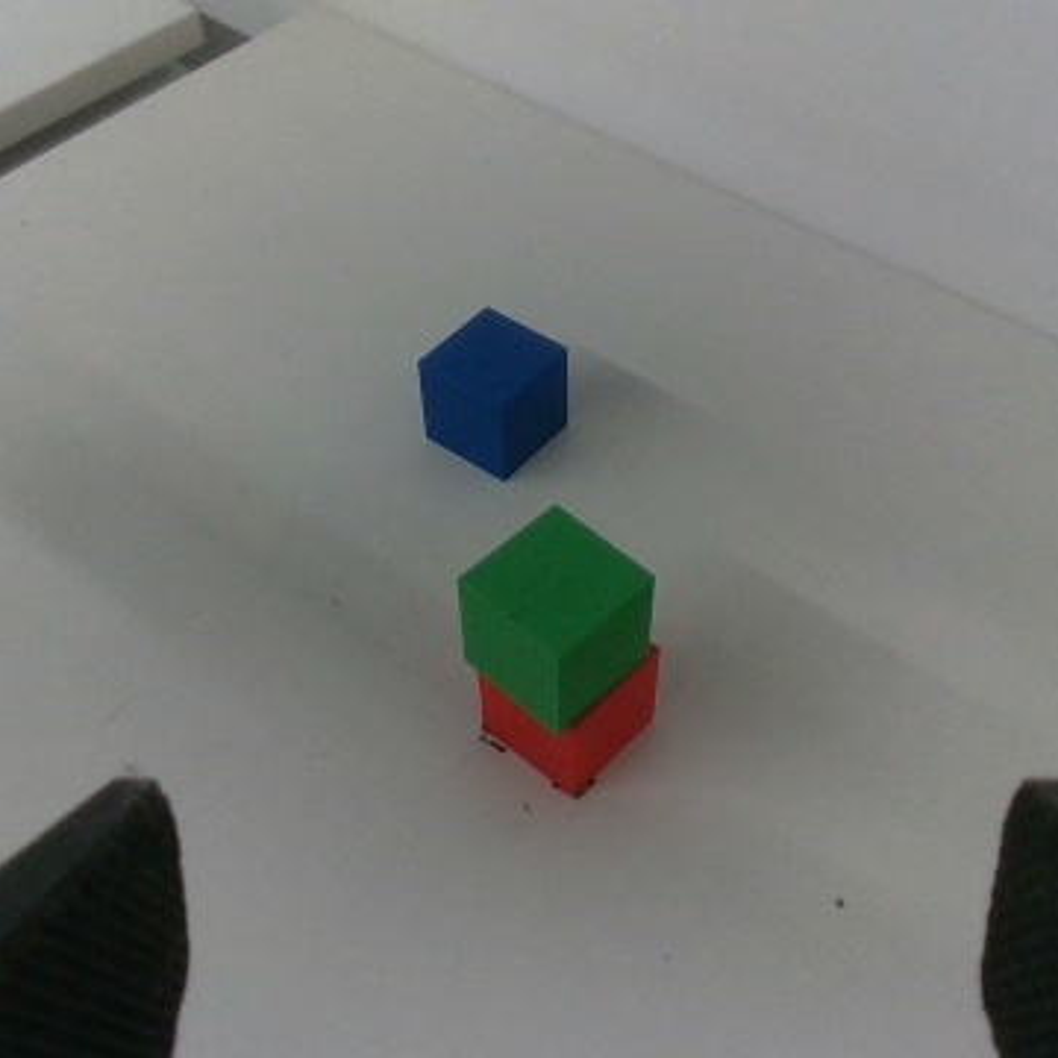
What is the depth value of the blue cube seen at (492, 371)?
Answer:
59.3 centimetres.
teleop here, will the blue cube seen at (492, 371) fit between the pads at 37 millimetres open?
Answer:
no
